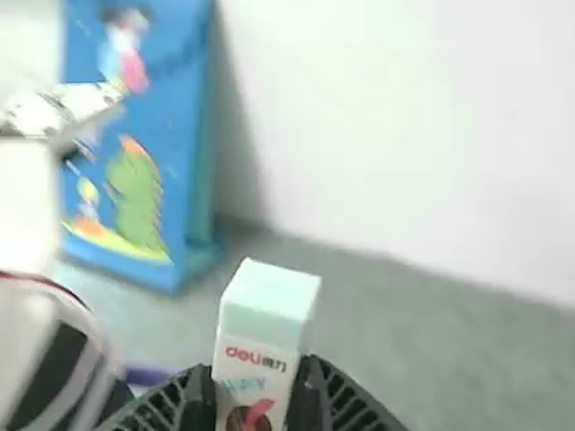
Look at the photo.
In this photo, of the surface at (547, 174) and the pale green eraser box at (253, 382), the one closer to the camera is the pale green eraser box at (253, 382).
Of the surface at (129, 237) and the surface at (310, 411), the more remote from the camera is the surface at (129, 237).
The picture puts the surface at (294, 19) at a depth of 499 mm.
The picture puts the surface at (465, 118) at a depth of 454 mm.
The surface at (526, 407) appears at a camera distance of 403 mm.
